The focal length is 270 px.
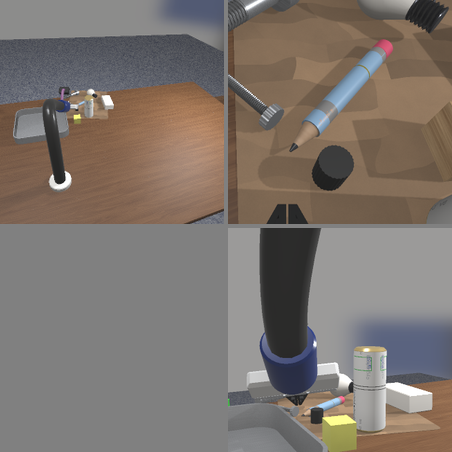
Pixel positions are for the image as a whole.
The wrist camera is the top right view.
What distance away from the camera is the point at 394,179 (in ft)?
0.643

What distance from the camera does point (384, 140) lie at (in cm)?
21.2

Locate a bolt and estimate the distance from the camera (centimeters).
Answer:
(267, 113), 17.8 centimeters

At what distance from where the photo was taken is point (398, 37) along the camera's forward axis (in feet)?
0.933

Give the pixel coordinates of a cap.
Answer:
[332, 167]

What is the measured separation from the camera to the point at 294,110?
0.675ft

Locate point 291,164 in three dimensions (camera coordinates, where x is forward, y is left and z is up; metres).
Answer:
(0.181, 0.033, -0.035)

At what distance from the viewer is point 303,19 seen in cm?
26.7

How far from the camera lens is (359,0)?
0.270m

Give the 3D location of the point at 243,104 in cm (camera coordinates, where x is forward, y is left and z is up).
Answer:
(19.7, 7.2, 0.6)

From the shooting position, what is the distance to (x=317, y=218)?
0.166 m

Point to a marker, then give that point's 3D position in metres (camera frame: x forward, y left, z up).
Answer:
(342,94), at (0.206, -0.001, 0.013)

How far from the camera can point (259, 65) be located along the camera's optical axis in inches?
8.74
